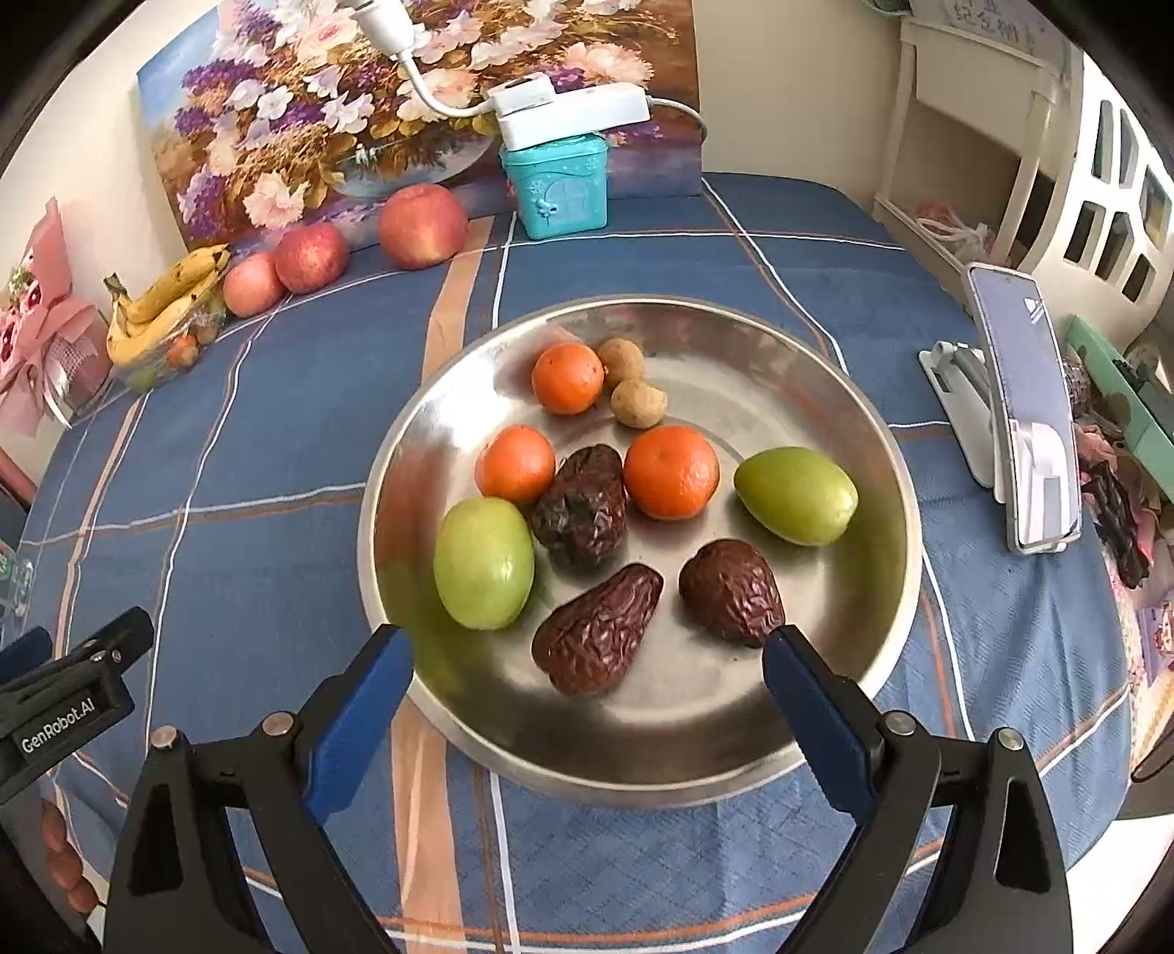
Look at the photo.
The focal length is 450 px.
Question: How many centimetres is the tangerine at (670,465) from the camera along each axis? The axes are x right, y down, z forward; give signed x, y, z.
Answer: [3.2, -1.5, 16.9]

